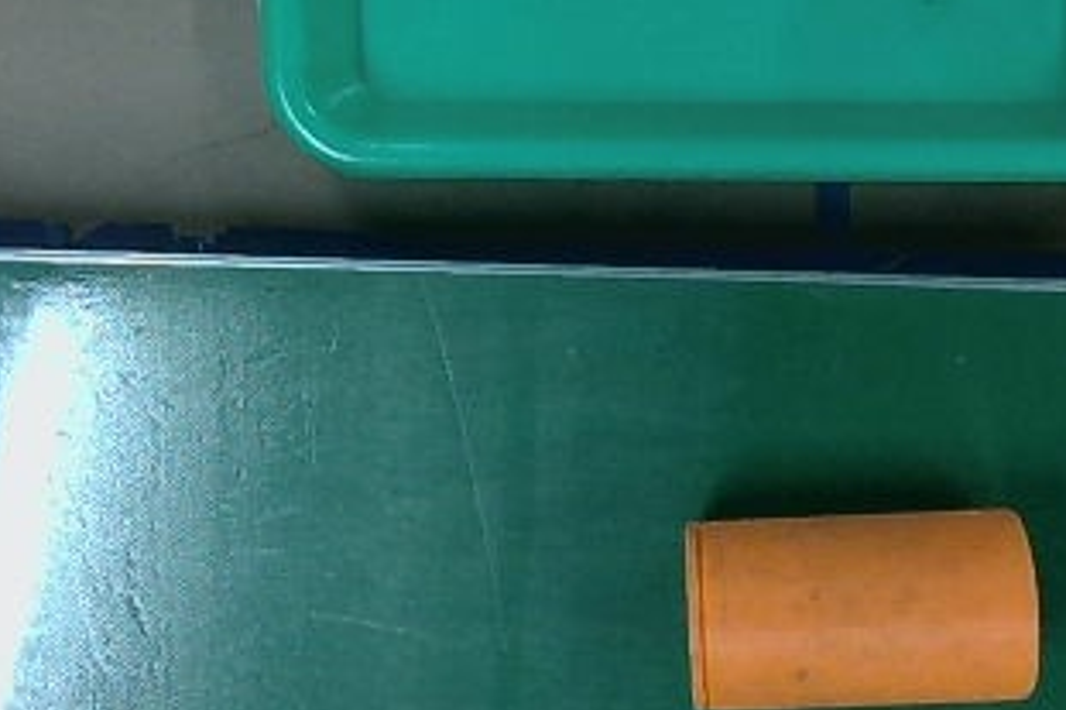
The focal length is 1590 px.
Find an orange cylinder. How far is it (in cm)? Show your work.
Pixel: (851, 608)
Edges: (692, 617), (1038, 604)
Size in the image = √((1038 − 692)² + (617 − 604)²) = 346 px
Actual size ≈ 8.2 cm
Depth = focal length × actual size ÷ size in the image = 1590 × 8.2 ÷ 346 = 37.7 cm
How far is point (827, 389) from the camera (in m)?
0.398
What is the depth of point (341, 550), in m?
0.404
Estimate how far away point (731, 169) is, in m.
0.431
